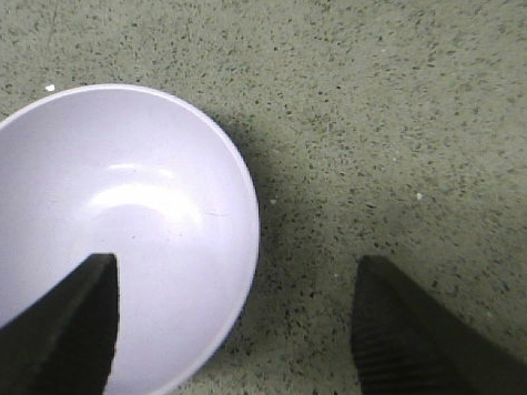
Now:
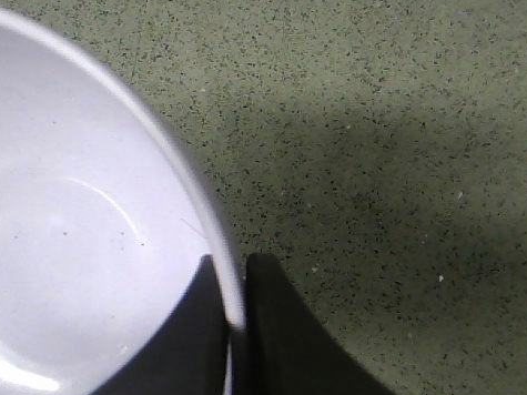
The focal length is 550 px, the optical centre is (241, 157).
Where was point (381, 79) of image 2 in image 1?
[331, 1]
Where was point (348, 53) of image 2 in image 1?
out of view
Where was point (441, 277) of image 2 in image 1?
[419, 196]
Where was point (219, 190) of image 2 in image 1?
hidden
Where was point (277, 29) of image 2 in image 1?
out of view
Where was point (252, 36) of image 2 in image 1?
out of view
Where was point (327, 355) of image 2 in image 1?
on the gripper
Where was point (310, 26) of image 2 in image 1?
out of view
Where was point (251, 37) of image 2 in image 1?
out of view
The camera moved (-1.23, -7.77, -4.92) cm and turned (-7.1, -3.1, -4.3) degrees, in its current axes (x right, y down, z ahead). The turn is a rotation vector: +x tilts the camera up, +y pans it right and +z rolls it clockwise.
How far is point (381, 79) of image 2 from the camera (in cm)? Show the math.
Match in image 1: (331, 1)
Lens distortion: small
Corrected for the turn = (331, 1) rotated by (7.1, 3.1, 4.3) degrees = (381, -69)
Parallax in y = -69 - 79 = -148 px
Pixels from centre = -69 - 157 = -226 px
Depth = (focal length × move down - pixels from centre × move ahead) / parallax = (550 × (-7.77) - (-226) × (-4.92)) / (-148) = (-4273.5 - 1111.92) / (-148) = -5385.42 / (-148) = 36.4 cm
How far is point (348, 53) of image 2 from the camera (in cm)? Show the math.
Match in image 1: out of view, so can't triangulate
Estimated depth ≈ 37.2 cm
